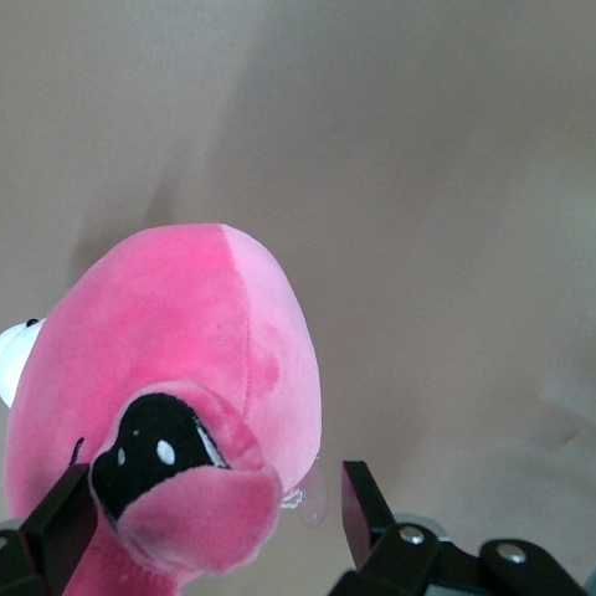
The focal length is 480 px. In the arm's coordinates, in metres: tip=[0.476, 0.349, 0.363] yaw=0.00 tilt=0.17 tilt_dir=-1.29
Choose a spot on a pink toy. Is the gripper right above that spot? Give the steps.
Pink toy: at (170, 373)
Going straight down, the gripper lands at: (218, 474)
Error right in the image ≈ -0.013 m
Error up in the image ≈ 0.043 m
Image right, in the arm's axes = (cos(yaw), sin(yaw)) = (cos(0.00), sin(0.00)) = (1.000, 0.000)
Image up, in the arm's axes = (-sin(yaw), cos(yaw)) = (0.000, 1.000)
Move = error right × image right + error up × image up = -0.013 × (1.000, 0.000) + 0.043 × (0.000, 1.000) = (-0.013, 0.043) m
Target = tip + move = (0.476, 0.349) + (-0.013, 0.043) = (0.463, 0.392) m
Distance to move = √((-0.013)² + 0.043²) = 0.045 m
Lined up (within 0.02 m)? 0.045 ≥ 0.02, so no
